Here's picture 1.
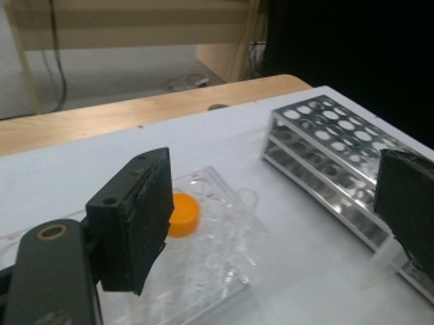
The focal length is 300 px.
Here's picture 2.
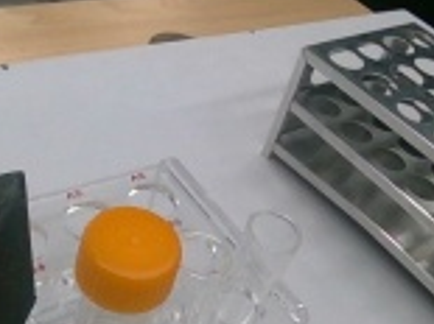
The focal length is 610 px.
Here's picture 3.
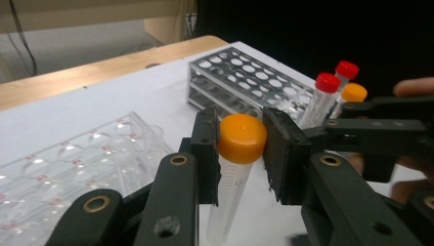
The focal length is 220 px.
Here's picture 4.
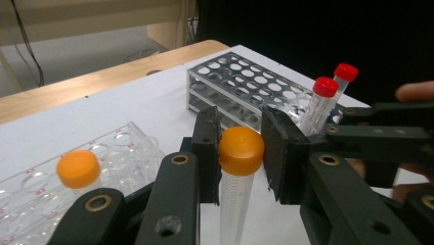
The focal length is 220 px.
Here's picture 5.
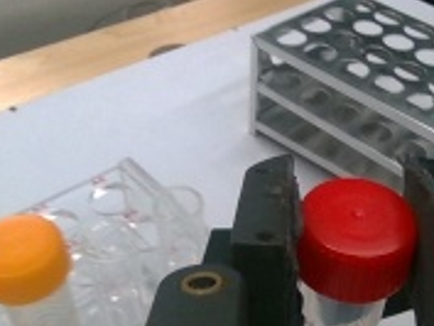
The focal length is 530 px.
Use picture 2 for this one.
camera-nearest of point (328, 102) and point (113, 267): Point (113, 267).
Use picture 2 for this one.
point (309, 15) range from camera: 578 mm.
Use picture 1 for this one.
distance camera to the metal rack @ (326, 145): 293 mm.
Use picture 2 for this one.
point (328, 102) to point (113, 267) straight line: 232 mm.
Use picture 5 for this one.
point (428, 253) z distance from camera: 85 mm.
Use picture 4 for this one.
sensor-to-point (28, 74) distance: 1384 mm.
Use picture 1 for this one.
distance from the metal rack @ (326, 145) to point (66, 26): 1372 mm.
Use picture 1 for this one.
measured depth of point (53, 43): 1309 mm.
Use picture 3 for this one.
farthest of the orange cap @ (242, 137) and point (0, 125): Point (0, 125).
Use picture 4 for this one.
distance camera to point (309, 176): 69 mm.
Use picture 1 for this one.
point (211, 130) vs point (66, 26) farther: Point (66, 26).
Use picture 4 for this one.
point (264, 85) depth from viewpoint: 308 mm.
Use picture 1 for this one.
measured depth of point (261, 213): 311 mm.
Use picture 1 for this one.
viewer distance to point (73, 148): 353 mm.
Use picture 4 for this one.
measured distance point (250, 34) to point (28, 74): 1396 mm.
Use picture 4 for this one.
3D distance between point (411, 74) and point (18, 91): 1924 mm.
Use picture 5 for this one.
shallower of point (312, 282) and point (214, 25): Point (312, 282).
